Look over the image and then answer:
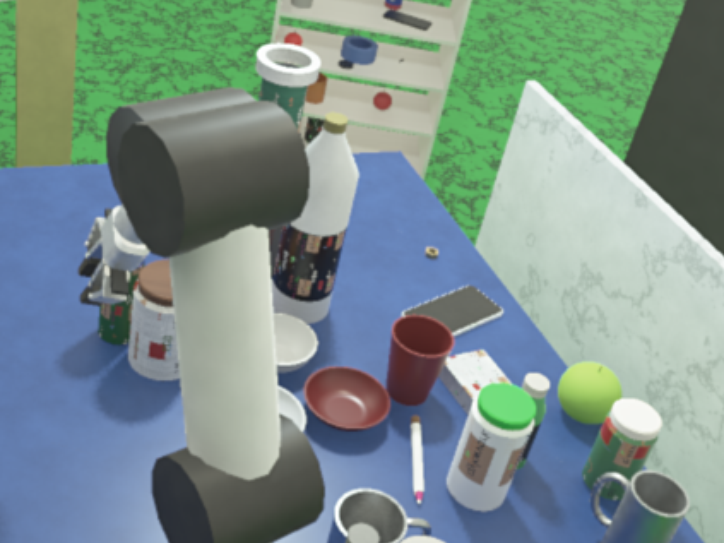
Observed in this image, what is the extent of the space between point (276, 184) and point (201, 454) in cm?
25.2

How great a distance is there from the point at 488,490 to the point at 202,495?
1.502 feet

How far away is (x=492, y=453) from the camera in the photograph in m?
1.189

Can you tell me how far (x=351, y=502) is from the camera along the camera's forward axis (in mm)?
1143

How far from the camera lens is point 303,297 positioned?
1438 mm

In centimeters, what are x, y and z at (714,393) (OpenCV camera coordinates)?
(53.2, 18.3, 158.8)

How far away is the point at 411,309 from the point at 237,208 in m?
0.758

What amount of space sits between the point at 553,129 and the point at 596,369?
0.639 m

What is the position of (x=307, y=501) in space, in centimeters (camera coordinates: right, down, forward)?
(-5.0, 20.5, 92.9)

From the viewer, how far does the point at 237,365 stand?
857 millimetres

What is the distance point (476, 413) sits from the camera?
3.903ft

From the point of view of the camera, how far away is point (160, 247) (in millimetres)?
815

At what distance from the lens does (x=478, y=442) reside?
1.192 m

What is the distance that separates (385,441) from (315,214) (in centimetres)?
30.6

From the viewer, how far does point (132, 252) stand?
3.358 ft

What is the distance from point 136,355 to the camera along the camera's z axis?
1.303m

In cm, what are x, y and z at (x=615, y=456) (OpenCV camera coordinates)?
(30.5, 22.2, 126.6)
